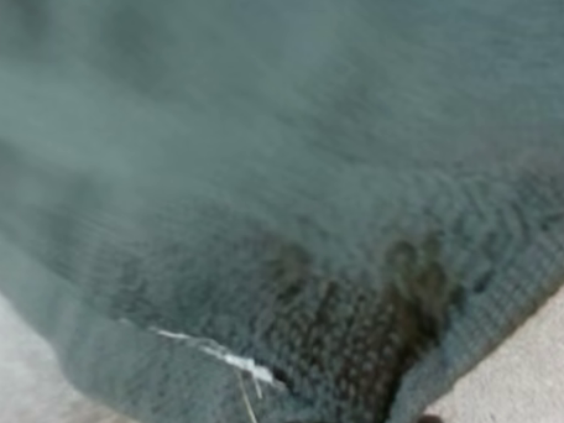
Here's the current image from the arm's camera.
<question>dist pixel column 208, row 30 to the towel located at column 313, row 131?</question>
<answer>4.6 cm.</answer>
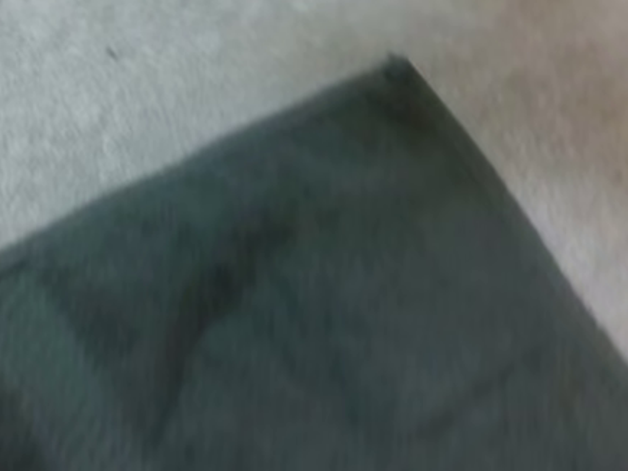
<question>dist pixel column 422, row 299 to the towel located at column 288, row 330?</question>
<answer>6.0 cm.</answer>
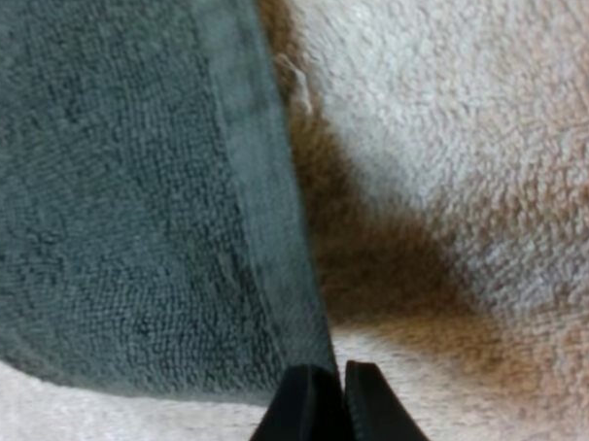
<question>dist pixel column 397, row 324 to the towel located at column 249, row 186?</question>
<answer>5.3 cm.</answer>
